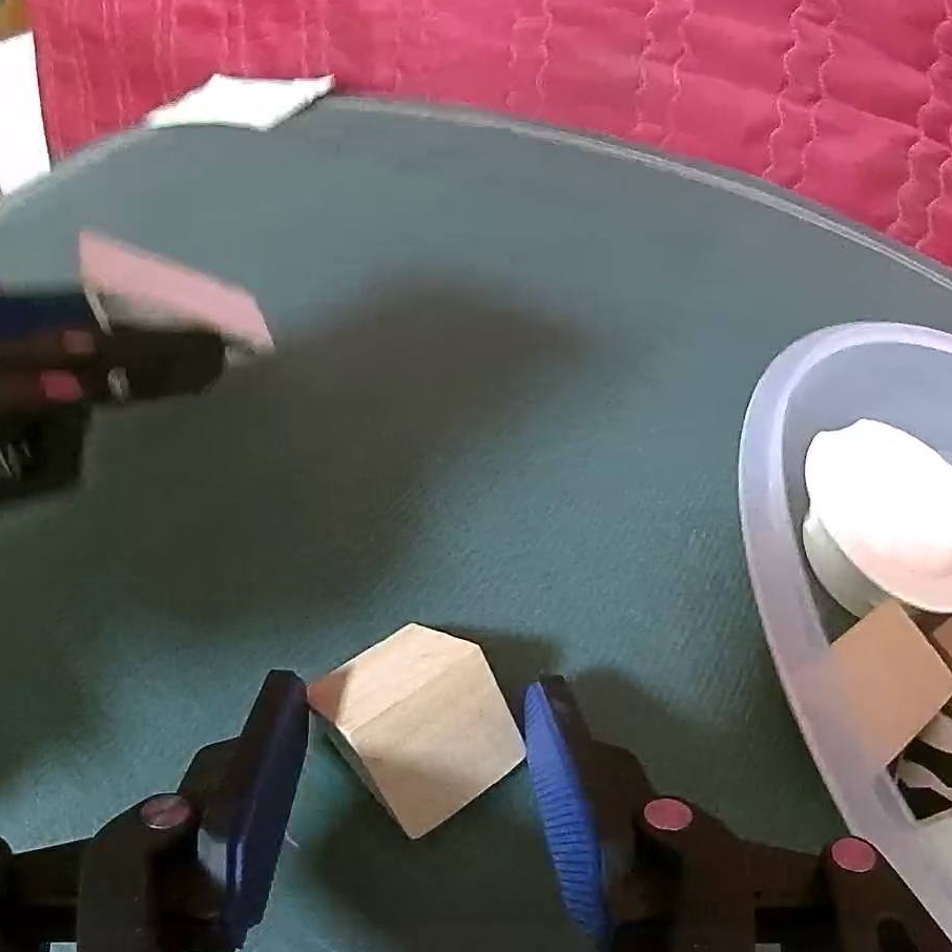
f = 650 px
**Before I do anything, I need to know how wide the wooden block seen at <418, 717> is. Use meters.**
Around 0.031 meters.

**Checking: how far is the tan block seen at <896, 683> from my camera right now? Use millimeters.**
Around 108 millimeters.

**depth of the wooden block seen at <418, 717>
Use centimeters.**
Around 11.3 centimeters.

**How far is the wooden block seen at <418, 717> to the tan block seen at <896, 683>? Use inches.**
Around 4.1 inches.

